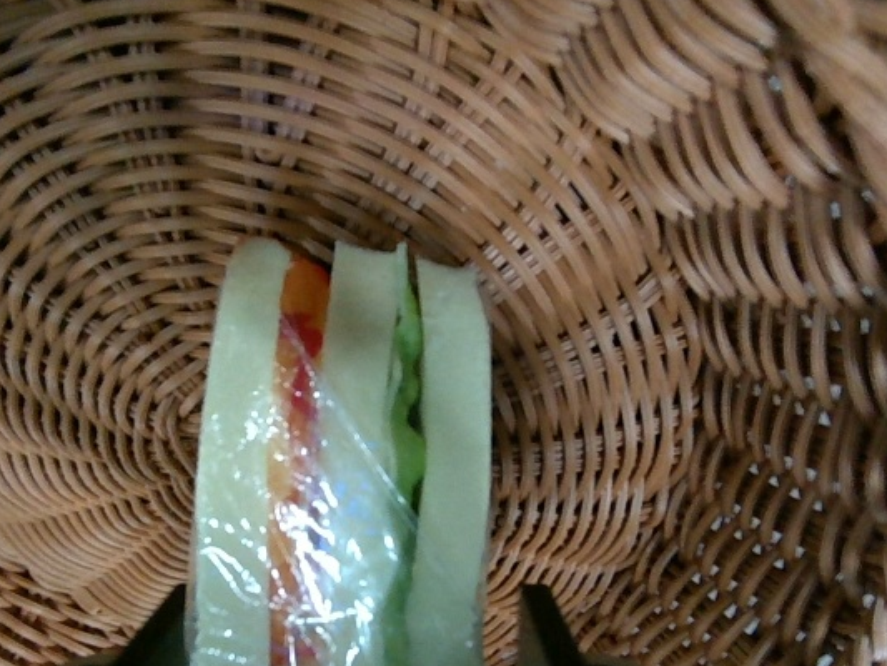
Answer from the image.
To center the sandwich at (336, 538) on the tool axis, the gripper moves 0.0 inches to the left and 1.5 inches up.
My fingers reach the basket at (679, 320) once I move 2.7 inches to the right, 2.8 inches up and 0.5 inches back.
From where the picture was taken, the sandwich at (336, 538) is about 4.2 inches away.
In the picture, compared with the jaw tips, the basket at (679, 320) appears higher.
